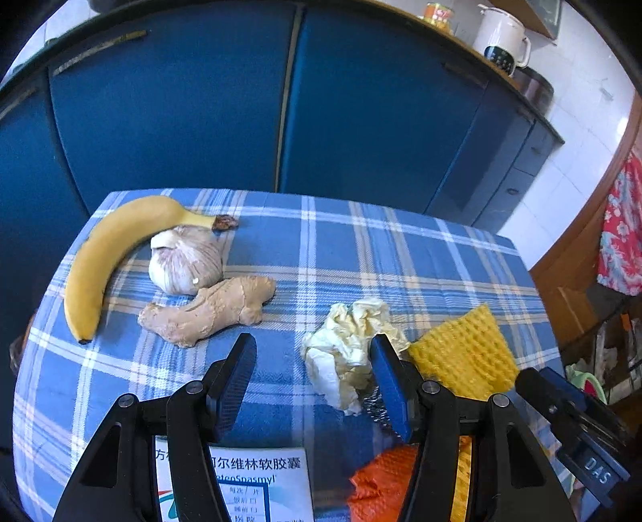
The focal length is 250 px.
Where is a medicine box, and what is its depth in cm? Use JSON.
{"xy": [249, 482], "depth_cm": 8.4}
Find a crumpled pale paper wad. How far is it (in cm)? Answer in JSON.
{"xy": [347, 353], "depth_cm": 11.4}
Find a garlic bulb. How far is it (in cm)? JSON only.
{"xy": [187, 261], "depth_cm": 14.1}
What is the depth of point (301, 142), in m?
0.389
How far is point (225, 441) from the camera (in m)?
0.110
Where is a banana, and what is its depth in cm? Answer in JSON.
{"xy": [108, 257], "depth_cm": 14.3}
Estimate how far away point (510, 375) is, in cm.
13.2
